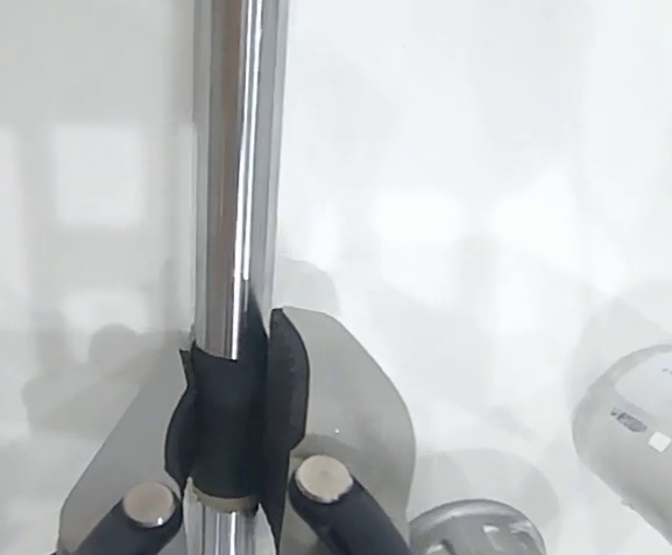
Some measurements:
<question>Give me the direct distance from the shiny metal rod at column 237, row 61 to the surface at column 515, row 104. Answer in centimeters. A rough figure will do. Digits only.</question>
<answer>6</answer>
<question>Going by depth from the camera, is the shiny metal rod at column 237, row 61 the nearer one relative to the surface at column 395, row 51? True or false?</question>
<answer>true</answer>
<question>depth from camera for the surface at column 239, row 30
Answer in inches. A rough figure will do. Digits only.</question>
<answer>4</answer>
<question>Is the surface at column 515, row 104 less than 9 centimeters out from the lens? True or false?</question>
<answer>false</answer>
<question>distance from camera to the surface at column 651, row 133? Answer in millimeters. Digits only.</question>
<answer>136</answer>
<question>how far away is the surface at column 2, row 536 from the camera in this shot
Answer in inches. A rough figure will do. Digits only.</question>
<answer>5</answer>
